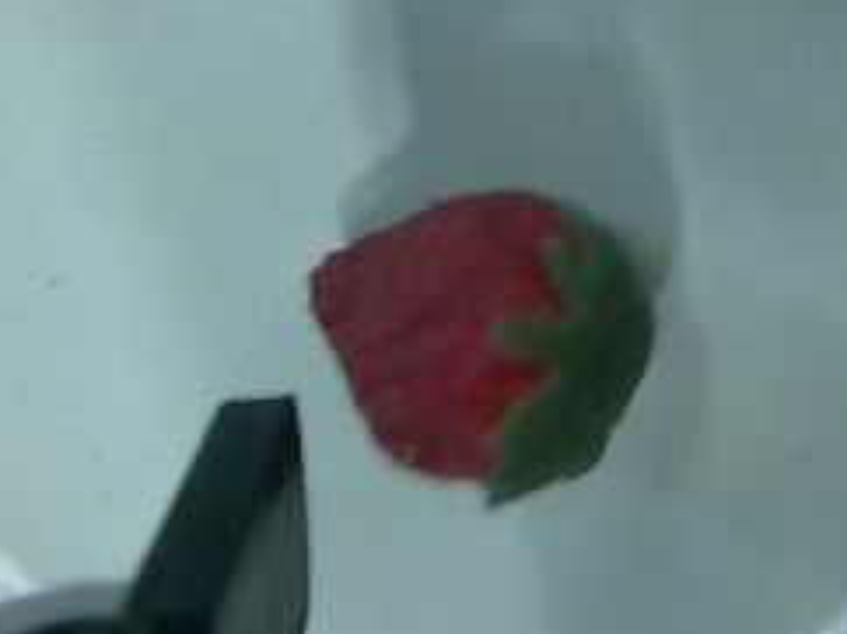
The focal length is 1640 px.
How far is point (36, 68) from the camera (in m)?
0.184
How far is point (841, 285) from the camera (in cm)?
18.1
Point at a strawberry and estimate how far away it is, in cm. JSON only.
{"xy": [484, 324], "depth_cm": 17.5}
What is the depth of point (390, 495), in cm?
20.2
